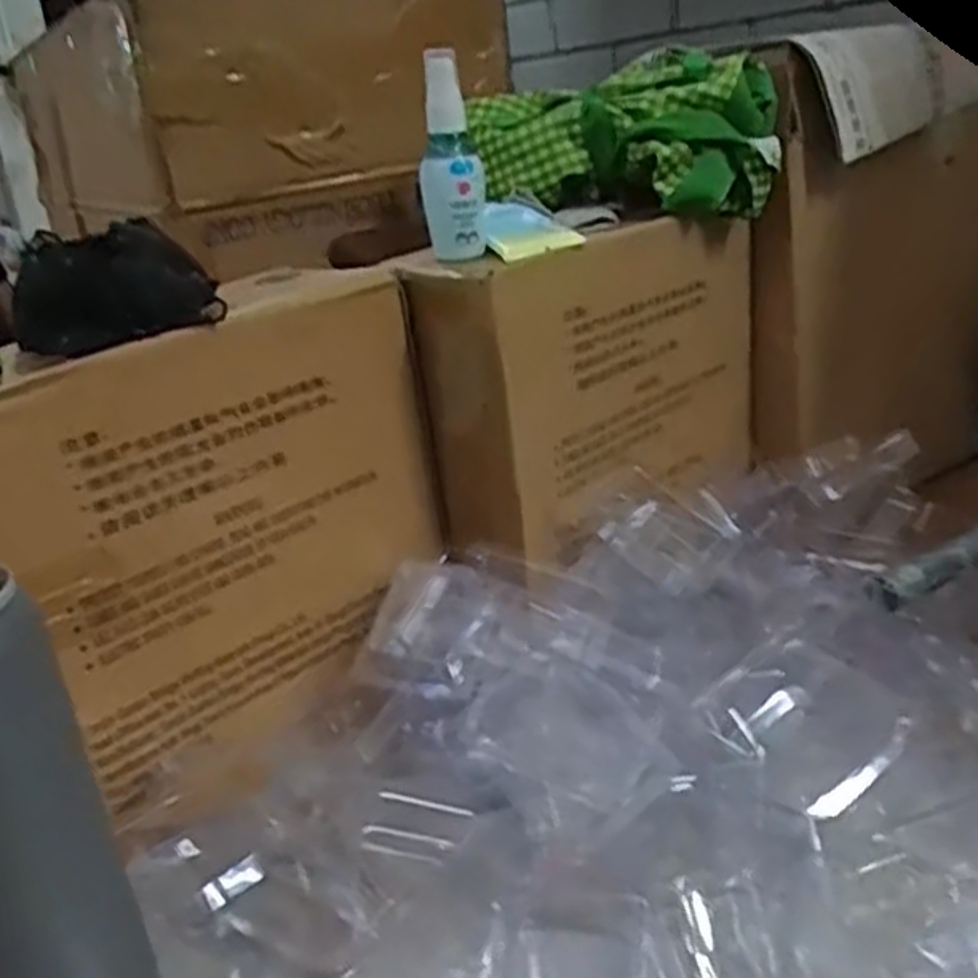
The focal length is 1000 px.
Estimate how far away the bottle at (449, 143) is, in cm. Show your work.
Opposite edges: (452, 50), (451, 261)
Actual span ≈ 12.8 cm
Span in the image = √((452 − 451)² + (261 − 50)²) = 211 px
Depth = focal length × actual span / span in the image = 1000 × 12.8 / 211 = 60.7 cm
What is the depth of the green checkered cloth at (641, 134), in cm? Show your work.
Opposite edges: (467, 124), (778, 136)
Actual span ≈ 21.8 cm
Span in the image = √((778 − 467)² + (136 − 124)²) = 311 px
Depth = focal length × actual span / span in the image = 1000 × 21.8 / 311 = 70.1 cm
